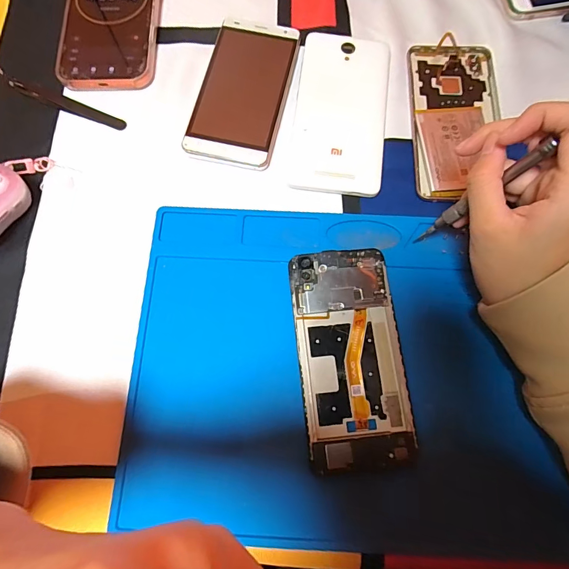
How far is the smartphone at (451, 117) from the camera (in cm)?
31.4
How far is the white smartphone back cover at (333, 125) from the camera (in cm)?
31.0
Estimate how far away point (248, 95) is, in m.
0.310
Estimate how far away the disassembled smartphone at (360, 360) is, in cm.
25.5
